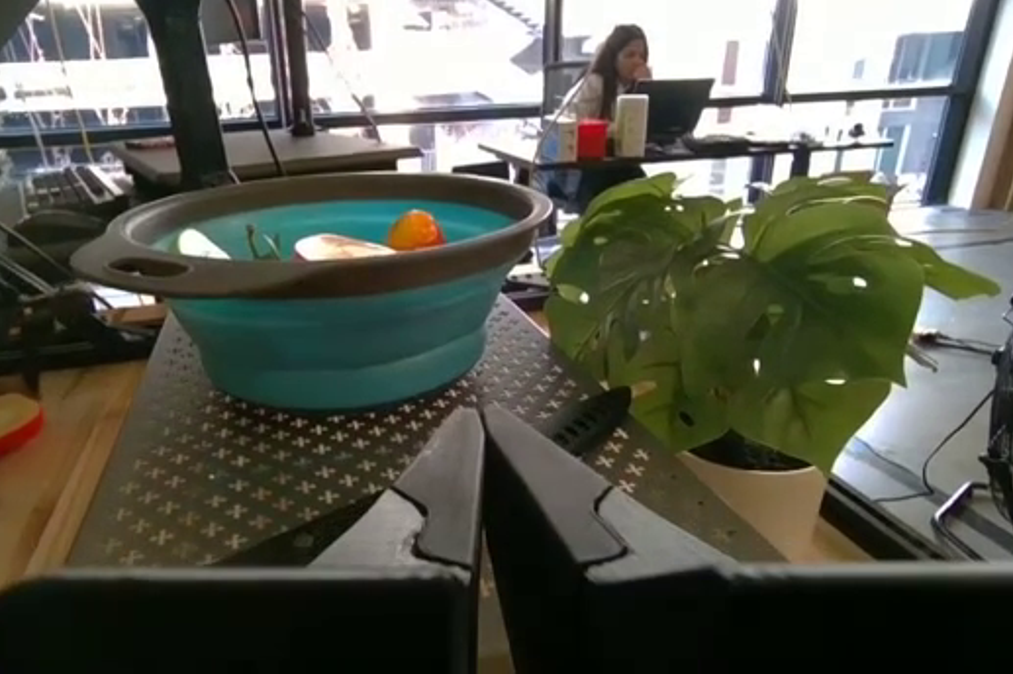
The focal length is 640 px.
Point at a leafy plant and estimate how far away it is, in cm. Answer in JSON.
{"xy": [731, 304], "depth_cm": 26.0}
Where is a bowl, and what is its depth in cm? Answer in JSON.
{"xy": [326, 334], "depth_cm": 23.7}
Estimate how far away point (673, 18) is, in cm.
367.3
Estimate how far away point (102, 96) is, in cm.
322.6
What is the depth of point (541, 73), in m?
3.622
